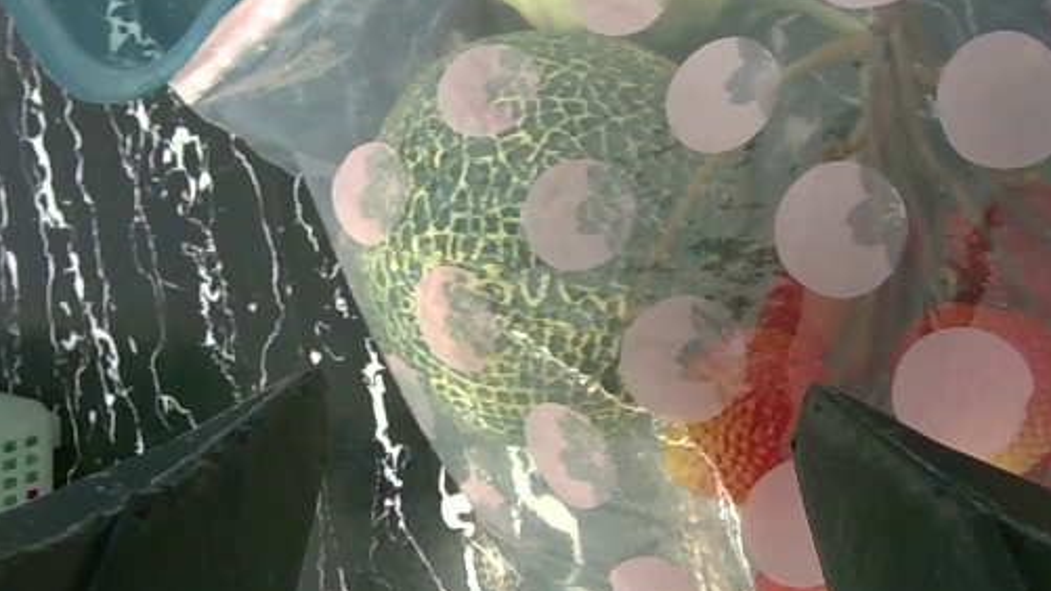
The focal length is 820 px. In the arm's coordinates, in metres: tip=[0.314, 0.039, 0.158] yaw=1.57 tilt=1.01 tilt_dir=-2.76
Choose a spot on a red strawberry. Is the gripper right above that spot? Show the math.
Red strawberry: pixel (1049, 409)
Spot straight below the gripper: (620, 389)
Error right in the image ≈ 0.079 m
Error up in the image ≈ -0.004 m
Image right, in the arm's axes = (cos(yaw), sin(yaw)) = (cos(1.57), sin(1.57)) = (0.001, 1.000)
Image up, in the arm's axes = (-sin(yaw), cos(yaw)) = (-1.000, 0.001)
Move = error right × image right + error up × image up = 0.079 × (0.001, 1.000) + (-0.004) × (-1.000, 0.001) = (0.004, 0.079) m
New position = tip + move = (0.314, 0.039) + (0.004, 0.079) = (0.318, 0.118) m
Length of the move = √(0.004² + 0.079²) = 0.079 m
Lined up (within 0.02 m)? 0.079 ≥ 0.02, so no
